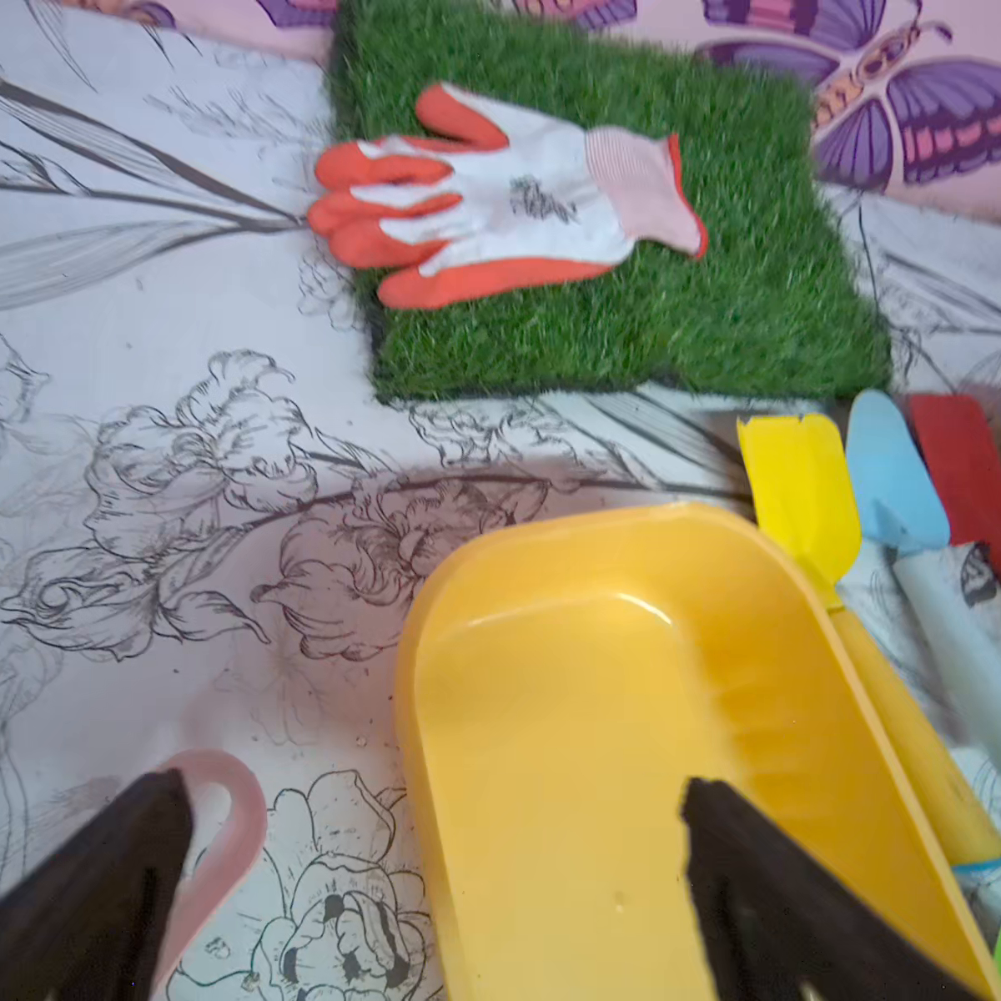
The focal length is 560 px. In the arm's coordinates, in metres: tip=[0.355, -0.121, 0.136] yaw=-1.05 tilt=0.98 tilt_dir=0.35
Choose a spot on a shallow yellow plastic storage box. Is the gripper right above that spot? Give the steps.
Shallow yellow plastic storage box: pixel (621, 648)
Spot straight below the gripper: (355, 810)
Gap right in the picture: about 0.111 m
Gap up in the picture: about 0.057 m
Picture right, in the arm's axes = (cos(yaw), sin(yaw)) = (cos(-1.05), sin(-1.05)) = (0.498, -0.867)
Picture up, in the arm's axes = (-sin(yaw), cos(yaw)) = (0.867, 0.498)
Move = gap right * picture right + gap up * picture up = 0.111 * (0.498, -0.867) + 0.057 * (0.867, 0.498) = (0.105, -0.068) m
Target = tip + move = (0.355, -0.121) + (0.105, -0.068) = (0.460, -0.189) m
Distance to move = sqrt(0.105^2 + (-0.068)^2) = 0.125 m
Lined up (within 0.02 m)? 0.125 >= 0.02, so no
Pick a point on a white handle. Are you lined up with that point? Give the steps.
White handle: pixel (993, 706)
Spot straight below the gripper: (355, 810)
Gap right in the picture: about 0.277 m
Gap up in the picture: about 0.037 m
Picture right, in the arm's axes = (cos(yaw), sin(yaw)) = (cos(-1.05), sin(-1.05)) = (0.498, -0.867)
Picture up, in the arm's axes = (-sin(yaw), cos(yaw)) = (0.867, 0.498)
Move = gap right * picture right + gap up * picture up = 0.277 * (0.498, -0.867) + 0.037 * (0.867, 0.498) = (0.170, -0.222) m
Target = tip + move = (0.355, -0.121) + (0.170, -0.222) = (0.525, -0.343) m
Distance to move = sqrt(0.170^2 + (-0.222)^2) = 0.280 m
Lined up (within 0.02 m)? 0.280 >= 0.02, so no
